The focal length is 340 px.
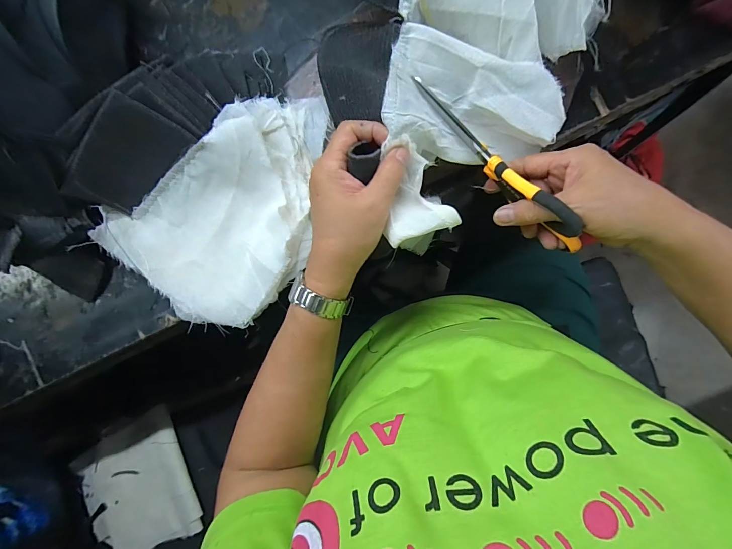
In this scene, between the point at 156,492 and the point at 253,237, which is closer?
the point at 253,237

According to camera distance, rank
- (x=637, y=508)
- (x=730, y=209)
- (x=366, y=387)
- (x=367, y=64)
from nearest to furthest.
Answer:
(x=637, y=508) → (x=367, y=64) → (x=366, y=387) → (x=730, y=209)

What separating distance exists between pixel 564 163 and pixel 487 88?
0.293ft

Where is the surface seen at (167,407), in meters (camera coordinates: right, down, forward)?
(-0.367, 0.246, 0.621)

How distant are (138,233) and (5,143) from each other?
113 millimetres

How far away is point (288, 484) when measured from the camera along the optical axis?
0.287 m

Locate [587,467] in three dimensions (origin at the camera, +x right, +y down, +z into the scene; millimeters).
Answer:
(112, 98, 170)

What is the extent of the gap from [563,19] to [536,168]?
116mm

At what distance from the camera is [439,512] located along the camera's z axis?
7.32 inches

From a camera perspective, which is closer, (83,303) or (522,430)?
(522,430)

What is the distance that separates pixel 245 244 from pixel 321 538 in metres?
0.251

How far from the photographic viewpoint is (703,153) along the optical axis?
104.9 centimetres

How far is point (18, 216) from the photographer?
297 mm

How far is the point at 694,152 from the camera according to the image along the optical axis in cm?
104.4

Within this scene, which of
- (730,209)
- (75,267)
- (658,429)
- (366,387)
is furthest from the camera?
(730,209)

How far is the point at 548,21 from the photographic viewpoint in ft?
0.924

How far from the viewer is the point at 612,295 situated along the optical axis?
54.0cm

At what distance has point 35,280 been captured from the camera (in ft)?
1.261

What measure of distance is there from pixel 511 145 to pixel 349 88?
156mm

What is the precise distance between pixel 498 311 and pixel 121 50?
0.490 m

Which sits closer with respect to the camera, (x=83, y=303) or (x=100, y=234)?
(x=100, y=234)

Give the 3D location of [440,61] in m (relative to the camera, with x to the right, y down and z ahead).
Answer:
(0.063, -0.180, 0.285)

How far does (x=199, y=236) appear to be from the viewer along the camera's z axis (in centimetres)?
34.5
